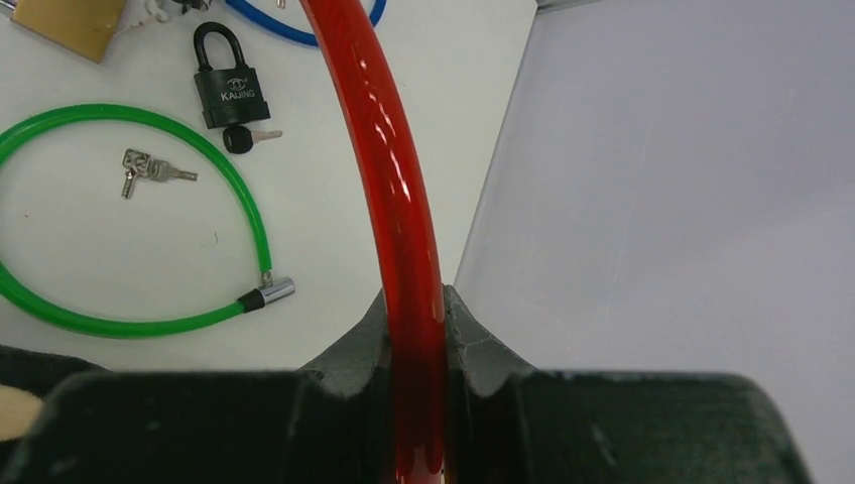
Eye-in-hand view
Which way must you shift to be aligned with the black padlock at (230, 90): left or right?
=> Left
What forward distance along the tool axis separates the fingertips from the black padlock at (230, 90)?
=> Approximately 26.6 centimeters
